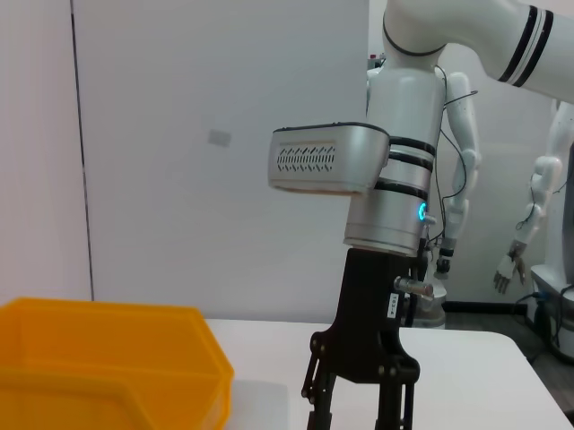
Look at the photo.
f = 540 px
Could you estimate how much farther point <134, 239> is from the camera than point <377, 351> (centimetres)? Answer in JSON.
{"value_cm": 41.5}

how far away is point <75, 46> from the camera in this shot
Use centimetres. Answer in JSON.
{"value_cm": 75.5}

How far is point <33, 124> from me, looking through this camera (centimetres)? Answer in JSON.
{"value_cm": 67.4}

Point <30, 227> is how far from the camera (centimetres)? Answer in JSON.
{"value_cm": 67.3}

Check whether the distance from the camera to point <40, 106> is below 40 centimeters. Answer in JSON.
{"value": false}

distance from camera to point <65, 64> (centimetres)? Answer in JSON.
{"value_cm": 73.8}

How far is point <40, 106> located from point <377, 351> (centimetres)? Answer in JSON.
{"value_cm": 52.9}

